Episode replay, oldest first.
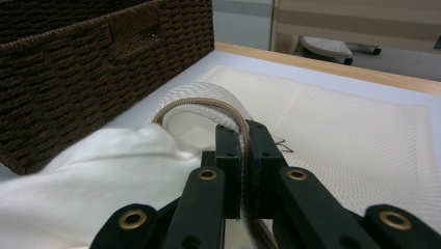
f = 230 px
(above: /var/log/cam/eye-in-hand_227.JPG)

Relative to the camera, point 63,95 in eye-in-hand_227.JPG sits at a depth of 0.24 m.
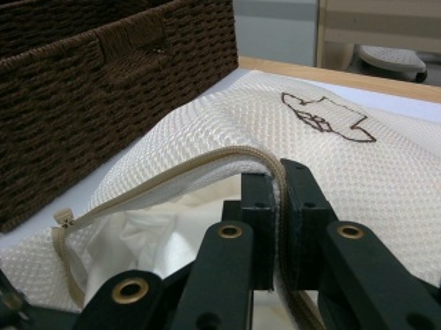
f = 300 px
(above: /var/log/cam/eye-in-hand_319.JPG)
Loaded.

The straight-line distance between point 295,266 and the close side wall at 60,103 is 0.26 m.
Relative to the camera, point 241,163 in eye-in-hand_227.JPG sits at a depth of 0.08 m.
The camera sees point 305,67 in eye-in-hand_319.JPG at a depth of 0.45 m.
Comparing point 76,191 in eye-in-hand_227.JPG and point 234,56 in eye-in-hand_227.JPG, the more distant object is point 234,56 in eye-in-hand_227.JPG.
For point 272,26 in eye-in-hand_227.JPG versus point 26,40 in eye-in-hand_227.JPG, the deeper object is point 272,26 in eye-in-hand_227.JPG.
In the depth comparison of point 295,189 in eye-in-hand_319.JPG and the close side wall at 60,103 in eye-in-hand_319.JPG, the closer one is point 295,189 in eye-in-hand_319.JPG.
